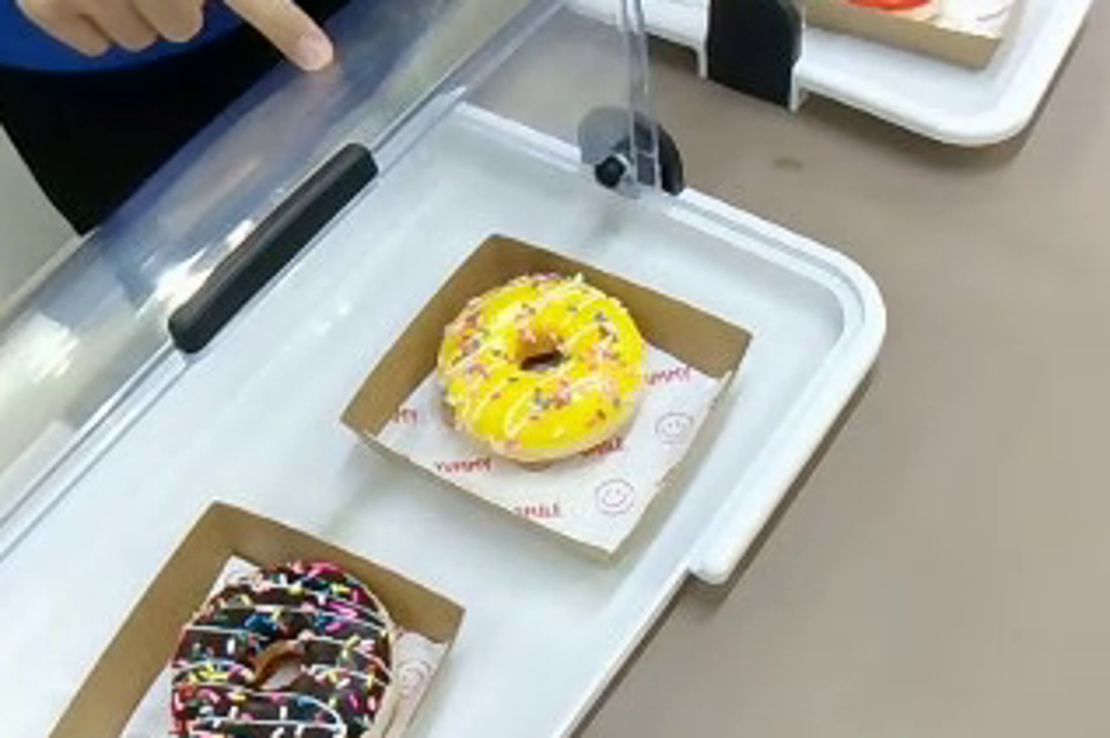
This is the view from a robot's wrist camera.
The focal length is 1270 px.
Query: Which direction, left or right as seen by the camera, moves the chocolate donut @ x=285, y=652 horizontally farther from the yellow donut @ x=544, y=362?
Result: left
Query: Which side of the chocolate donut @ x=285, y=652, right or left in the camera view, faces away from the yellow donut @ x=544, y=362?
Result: left
